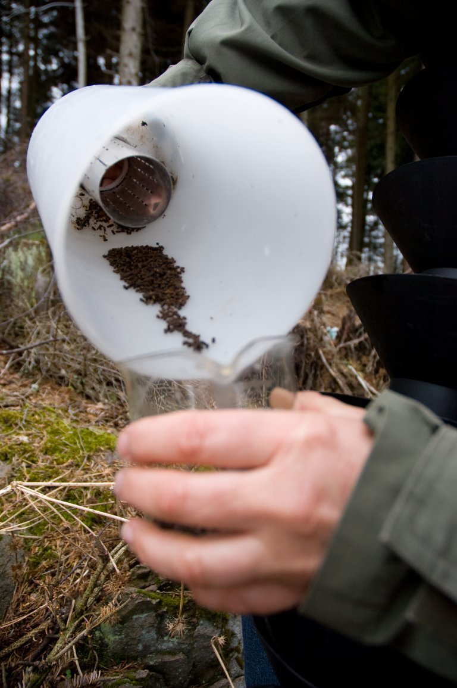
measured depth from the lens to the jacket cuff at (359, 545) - 0.348 m
